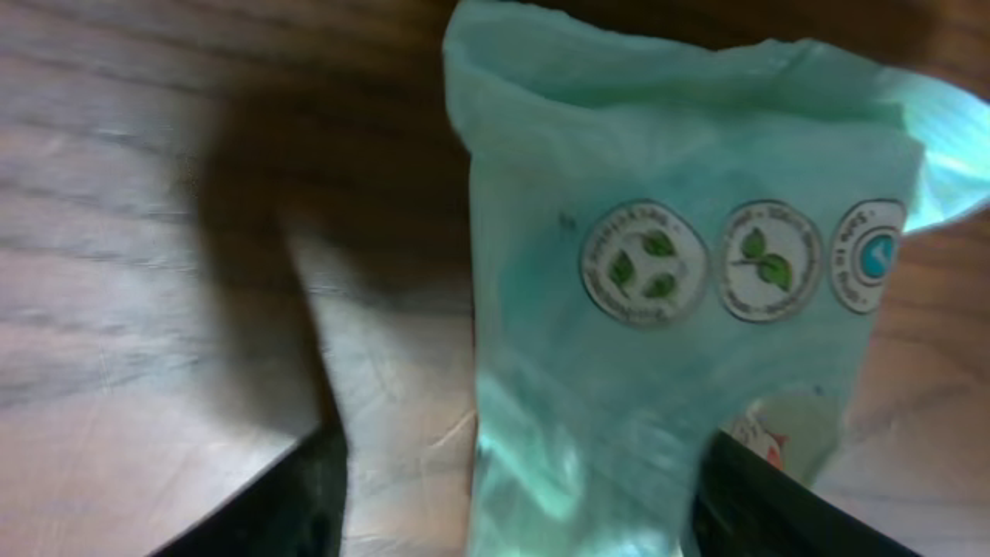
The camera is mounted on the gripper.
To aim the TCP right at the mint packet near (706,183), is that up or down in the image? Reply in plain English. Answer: Up, in its own frame.
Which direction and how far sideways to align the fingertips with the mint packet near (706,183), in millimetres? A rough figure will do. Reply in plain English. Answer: 34 mm right, more or less.
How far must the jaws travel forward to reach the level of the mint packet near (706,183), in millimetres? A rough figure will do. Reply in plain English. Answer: 7 mm more.
